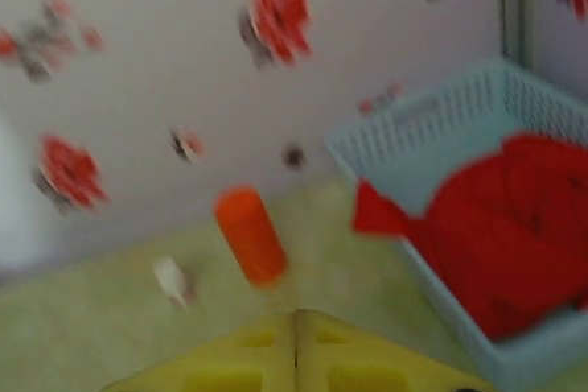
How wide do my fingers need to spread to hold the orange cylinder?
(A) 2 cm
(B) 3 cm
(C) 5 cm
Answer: (C) 5 cm
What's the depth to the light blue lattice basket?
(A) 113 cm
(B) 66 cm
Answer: (B) 66 cm
